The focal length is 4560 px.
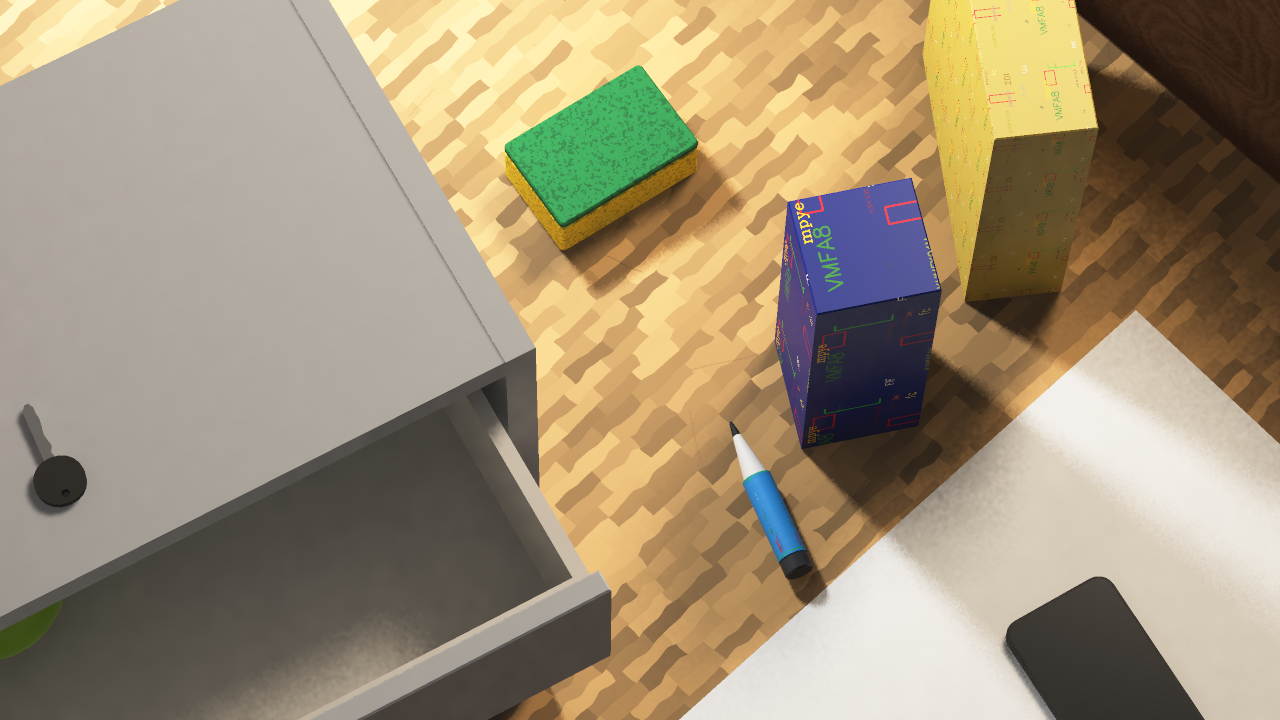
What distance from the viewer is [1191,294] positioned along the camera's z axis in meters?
2.701

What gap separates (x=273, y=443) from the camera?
2.155 metres

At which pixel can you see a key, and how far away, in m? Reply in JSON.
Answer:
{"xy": [54, 469], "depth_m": 2.145}

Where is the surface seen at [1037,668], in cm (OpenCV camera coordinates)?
(22.6, 17.6, 259.7)

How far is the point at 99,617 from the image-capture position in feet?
7.335

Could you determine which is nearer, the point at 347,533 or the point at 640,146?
the point at 347,533

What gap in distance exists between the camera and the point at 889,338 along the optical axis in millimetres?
2533

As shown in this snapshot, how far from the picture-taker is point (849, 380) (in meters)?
2.577

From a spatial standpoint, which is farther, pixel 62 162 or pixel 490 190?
pixel 490 190

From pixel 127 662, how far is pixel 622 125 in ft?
1.973

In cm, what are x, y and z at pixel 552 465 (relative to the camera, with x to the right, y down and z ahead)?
(-5.1, 6.1, 265.4)

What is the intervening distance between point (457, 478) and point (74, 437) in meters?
0.210

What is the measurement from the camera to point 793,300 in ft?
8.412

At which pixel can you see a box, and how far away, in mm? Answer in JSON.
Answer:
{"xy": [856, 312], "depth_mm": 2489}

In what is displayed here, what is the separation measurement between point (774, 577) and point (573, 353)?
0.182 meters

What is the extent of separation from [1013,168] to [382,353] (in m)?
0.499

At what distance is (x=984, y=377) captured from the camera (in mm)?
2679

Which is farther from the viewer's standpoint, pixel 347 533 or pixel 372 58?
pixel 372 58

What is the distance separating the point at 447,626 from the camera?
88.02 inches
